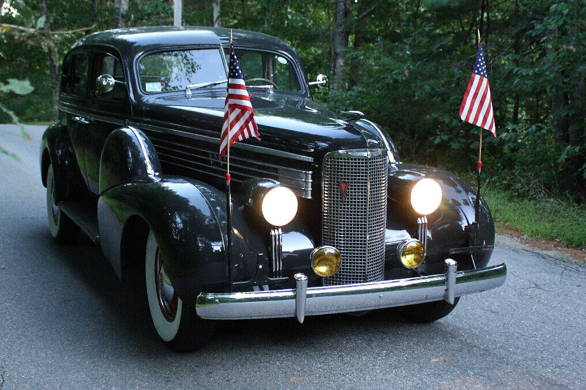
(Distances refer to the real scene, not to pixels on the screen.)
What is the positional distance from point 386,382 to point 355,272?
64 centimetres

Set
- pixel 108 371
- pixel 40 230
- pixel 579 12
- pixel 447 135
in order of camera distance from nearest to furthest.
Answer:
pixel 108 371
pixel 40 230
pixel 579 12
pixel 447 135

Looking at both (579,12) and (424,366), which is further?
(579,12)

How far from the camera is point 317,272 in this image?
349cm

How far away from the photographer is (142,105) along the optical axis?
4795 mm

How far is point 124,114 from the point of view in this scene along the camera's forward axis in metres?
4.96

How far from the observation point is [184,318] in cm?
345

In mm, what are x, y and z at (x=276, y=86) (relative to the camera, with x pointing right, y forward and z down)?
(-150, 5453, -975)

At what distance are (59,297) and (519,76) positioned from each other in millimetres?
6499

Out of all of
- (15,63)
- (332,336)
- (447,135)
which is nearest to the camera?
(332,336)

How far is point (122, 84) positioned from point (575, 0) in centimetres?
550

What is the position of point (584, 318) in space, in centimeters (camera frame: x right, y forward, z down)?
(197, 443, 84)

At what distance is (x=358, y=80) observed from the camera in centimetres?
1190

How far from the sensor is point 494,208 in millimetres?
7756

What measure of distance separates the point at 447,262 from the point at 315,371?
958mm

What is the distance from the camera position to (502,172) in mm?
9737

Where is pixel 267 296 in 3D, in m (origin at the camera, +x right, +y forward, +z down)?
(-0.13, 3.15, 0.52)

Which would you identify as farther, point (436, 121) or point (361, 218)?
point (436, 121)

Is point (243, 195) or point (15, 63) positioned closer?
point (243, 195)

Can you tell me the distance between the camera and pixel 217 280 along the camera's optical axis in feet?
10.6

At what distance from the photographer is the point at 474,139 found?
10230 mm

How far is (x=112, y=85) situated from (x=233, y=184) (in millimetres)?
1504

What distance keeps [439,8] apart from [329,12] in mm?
6515
